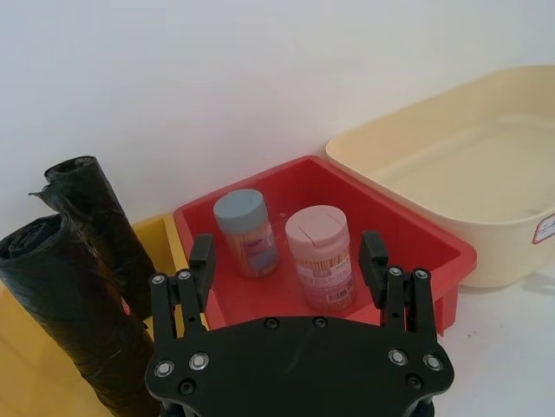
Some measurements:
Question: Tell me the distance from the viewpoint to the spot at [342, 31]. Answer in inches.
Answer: 15.2in.

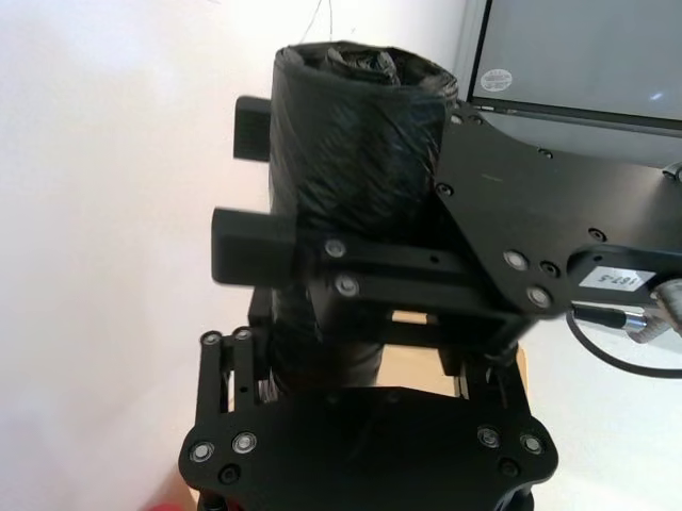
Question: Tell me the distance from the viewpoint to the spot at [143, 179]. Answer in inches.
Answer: 8.6in.

